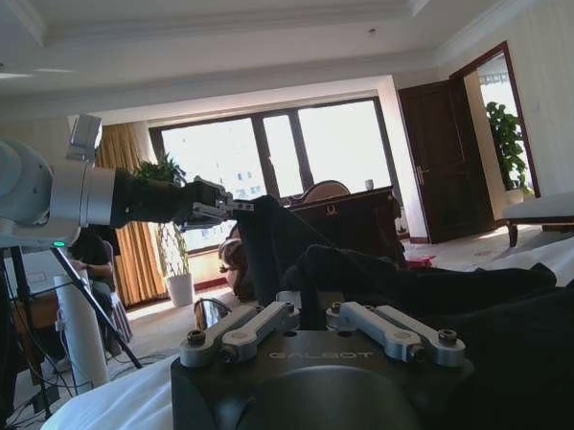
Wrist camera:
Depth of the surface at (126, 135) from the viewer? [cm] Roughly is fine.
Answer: I'd say 454 cm.
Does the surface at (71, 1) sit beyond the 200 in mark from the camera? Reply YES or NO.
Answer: NO
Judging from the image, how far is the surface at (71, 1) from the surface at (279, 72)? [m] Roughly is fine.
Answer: Estimated: 2.14 m.
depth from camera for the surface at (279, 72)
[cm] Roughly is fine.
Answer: It's roughly 421 cm from the lens.
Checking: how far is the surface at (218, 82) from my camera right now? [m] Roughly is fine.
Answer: That's 4.08 m.
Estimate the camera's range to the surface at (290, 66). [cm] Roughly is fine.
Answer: 425 cm from the camera.
